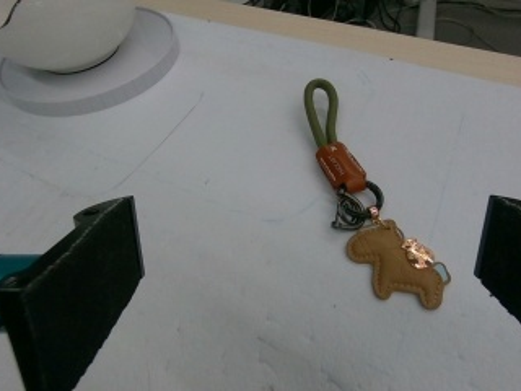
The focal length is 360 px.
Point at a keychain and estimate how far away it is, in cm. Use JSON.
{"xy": [407, 271], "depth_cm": 19.6}
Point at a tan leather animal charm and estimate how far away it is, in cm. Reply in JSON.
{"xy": [376, 246], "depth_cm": 20.6}
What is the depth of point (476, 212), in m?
0.22
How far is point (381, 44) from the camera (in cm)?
36.5
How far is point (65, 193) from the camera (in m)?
0.25
